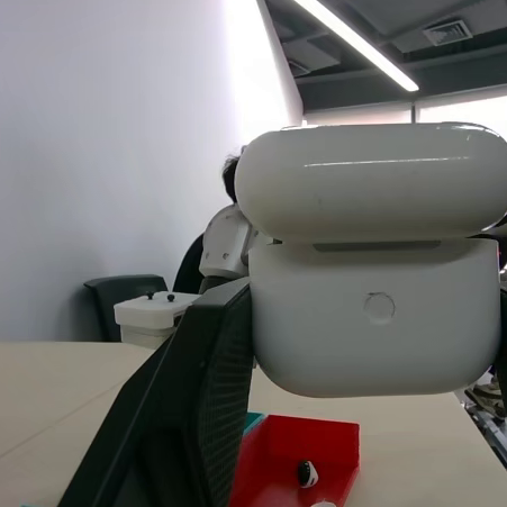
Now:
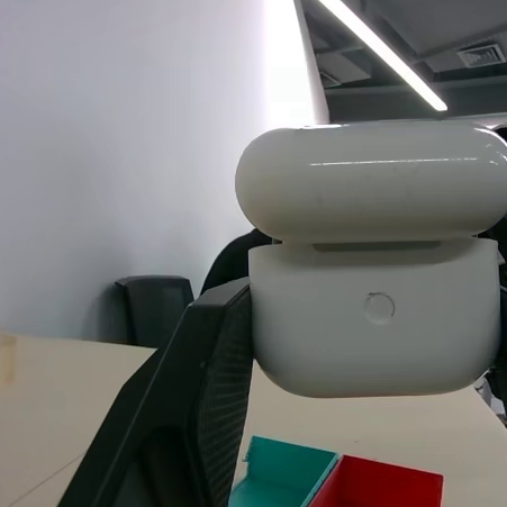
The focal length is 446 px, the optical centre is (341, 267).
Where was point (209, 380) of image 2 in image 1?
on the gripper
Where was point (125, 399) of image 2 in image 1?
on the gripper
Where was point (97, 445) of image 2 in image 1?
on the gripper
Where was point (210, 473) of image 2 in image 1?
on the gripper
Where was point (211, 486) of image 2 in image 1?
on the gripper
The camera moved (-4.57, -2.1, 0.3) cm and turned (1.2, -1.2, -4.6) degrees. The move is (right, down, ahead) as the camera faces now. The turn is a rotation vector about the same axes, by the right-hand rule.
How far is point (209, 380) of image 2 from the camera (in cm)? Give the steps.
Match in image 1: it moves with the camera, so can't triangulate
Depth by eye ~ 6.4 cm
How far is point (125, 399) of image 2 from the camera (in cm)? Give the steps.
Match in image 1: it moves with the camera, so can't triangulate
Depth by eye ~ 6.4 cm
